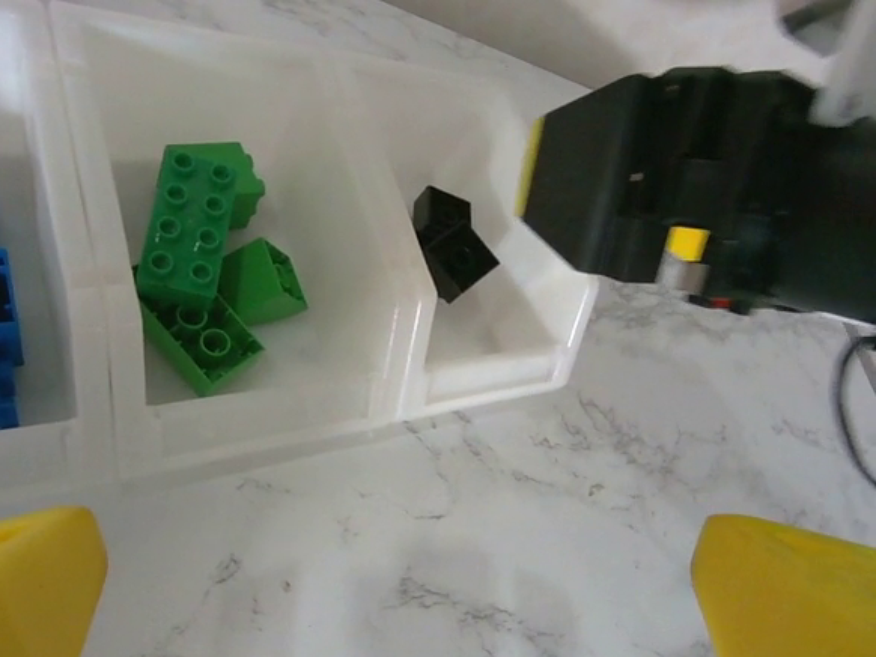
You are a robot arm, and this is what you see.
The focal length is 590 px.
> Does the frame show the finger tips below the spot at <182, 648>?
no
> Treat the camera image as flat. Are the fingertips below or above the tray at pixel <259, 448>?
below
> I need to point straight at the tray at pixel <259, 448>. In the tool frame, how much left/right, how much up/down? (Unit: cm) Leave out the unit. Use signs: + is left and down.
+5.8, +8.0
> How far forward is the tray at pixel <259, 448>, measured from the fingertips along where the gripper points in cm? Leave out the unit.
12.4
